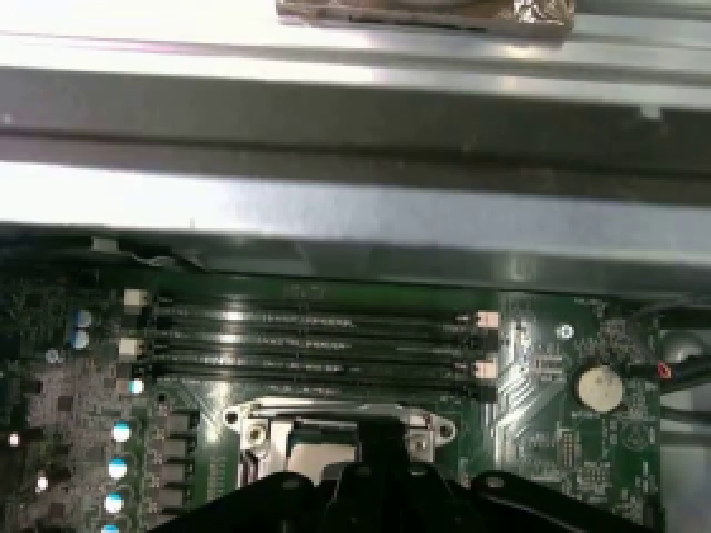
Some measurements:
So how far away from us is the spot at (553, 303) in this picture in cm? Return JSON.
{"answer_cm": 19.9}
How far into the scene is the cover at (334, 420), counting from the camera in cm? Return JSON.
{"answer_cm": 19.0}
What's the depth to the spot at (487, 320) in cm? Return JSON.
{"answer_cm": 18.1}
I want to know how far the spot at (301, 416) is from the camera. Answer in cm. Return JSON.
{"answer_cm": 19.0}
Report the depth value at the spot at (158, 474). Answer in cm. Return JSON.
{"answer_cm": 19.0}
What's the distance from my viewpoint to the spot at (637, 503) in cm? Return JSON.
{"answer_cm": 19.0}
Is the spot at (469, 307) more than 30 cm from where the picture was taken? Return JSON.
{"answer": false}
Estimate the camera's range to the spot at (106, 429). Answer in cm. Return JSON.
{"answer_cm": 19.2}
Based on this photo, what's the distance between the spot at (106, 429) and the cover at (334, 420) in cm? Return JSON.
{"answer_cm": 10.1}
